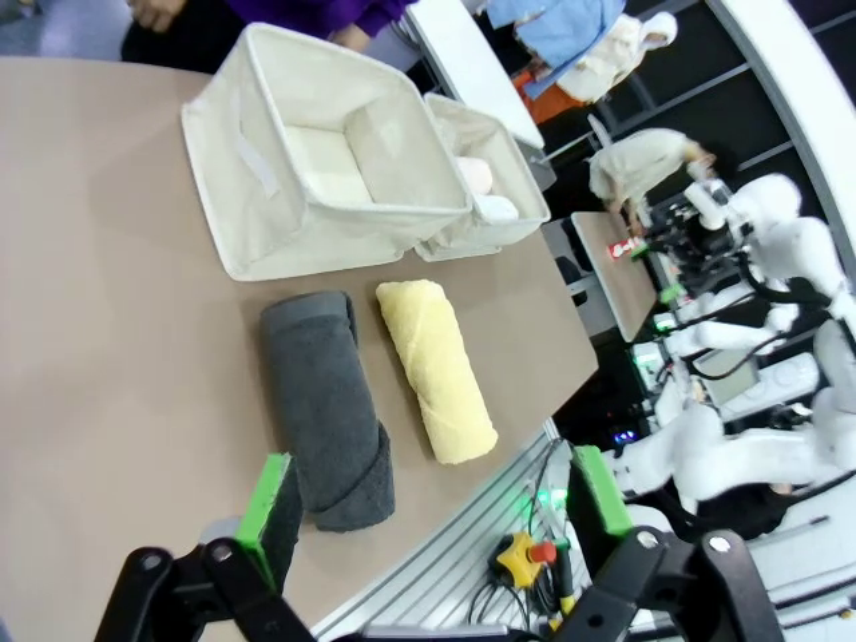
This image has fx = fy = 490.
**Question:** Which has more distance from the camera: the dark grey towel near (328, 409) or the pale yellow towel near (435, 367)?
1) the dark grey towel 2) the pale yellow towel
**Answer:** 2

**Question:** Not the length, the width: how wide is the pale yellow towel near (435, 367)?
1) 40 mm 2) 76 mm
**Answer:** 2

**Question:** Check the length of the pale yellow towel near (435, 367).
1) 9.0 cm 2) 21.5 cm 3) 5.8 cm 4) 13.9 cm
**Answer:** 2

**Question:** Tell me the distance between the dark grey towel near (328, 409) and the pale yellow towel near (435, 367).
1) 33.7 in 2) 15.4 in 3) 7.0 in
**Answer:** 3

